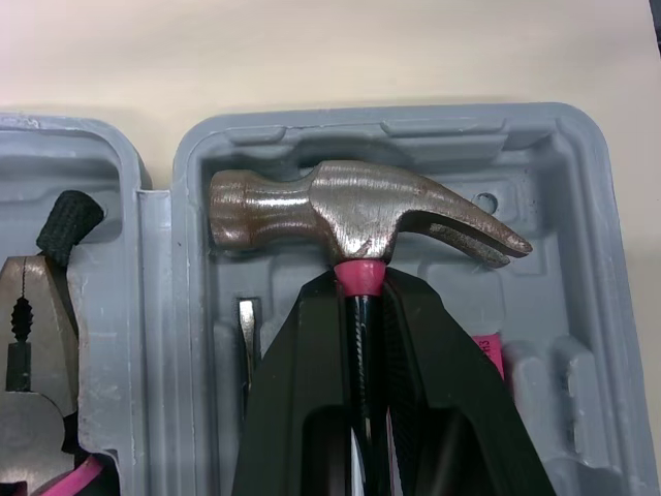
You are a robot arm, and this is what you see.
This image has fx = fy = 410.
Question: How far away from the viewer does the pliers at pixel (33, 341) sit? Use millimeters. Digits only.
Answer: 104

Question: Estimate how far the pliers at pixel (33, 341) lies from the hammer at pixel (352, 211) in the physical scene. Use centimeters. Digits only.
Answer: 9

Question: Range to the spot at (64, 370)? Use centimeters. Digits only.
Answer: 10

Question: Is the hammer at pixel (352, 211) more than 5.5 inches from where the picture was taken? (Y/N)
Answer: N.

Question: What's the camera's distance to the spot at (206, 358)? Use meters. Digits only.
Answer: 0.10

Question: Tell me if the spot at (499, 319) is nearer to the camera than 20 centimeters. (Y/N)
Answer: Y.

